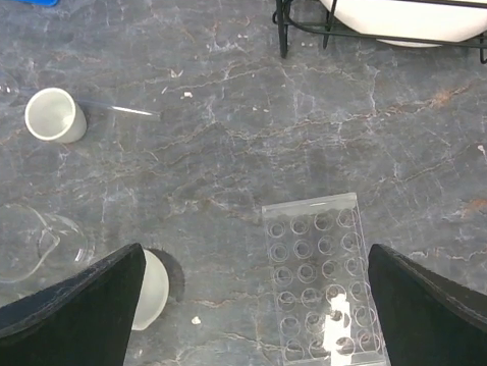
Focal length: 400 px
1. From the wrist camera, does the small white cup show up left or right of the gripper?
To line up with the small white cup, the gripper must shift left.
2. Forward gap along the tool axis between gripper tips and the small white cup?
Only counting the approach direction, the small white cup is forward of the fingertip plane by 0.201 m.
